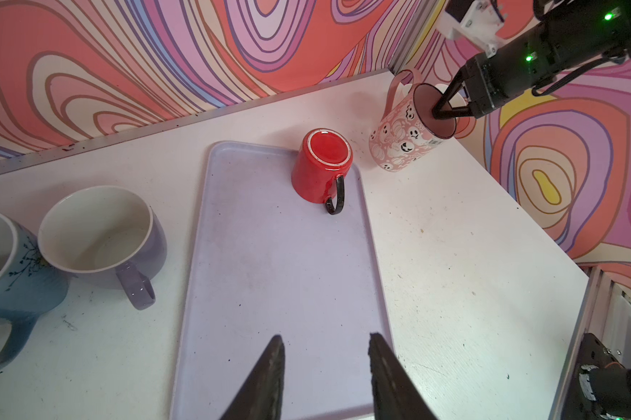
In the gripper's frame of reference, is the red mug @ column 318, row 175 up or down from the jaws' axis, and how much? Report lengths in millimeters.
down 30 mm

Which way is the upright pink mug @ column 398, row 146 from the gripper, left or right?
right

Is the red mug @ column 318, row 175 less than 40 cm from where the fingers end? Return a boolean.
true

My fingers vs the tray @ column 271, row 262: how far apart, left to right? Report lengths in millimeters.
left 77 mm

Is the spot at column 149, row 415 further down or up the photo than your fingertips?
down

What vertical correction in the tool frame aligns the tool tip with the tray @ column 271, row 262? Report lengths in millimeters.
down 130 mm

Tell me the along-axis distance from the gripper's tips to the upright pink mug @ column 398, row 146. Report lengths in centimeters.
32 cm

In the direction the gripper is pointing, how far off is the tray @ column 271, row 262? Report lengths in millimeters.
223 mm

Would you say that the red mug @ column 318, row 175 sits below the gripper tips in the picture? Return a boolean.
false

